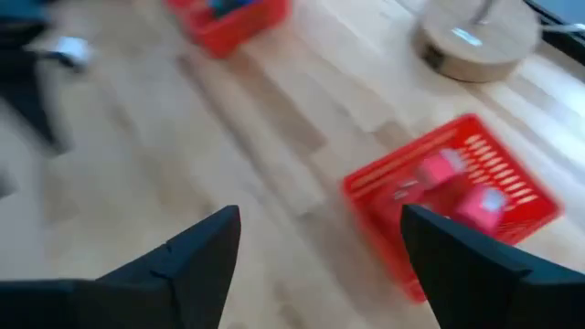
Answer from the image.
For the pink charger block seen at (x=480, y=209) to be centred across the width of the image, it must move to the left.
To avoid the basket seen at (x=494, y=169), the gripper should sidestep left.
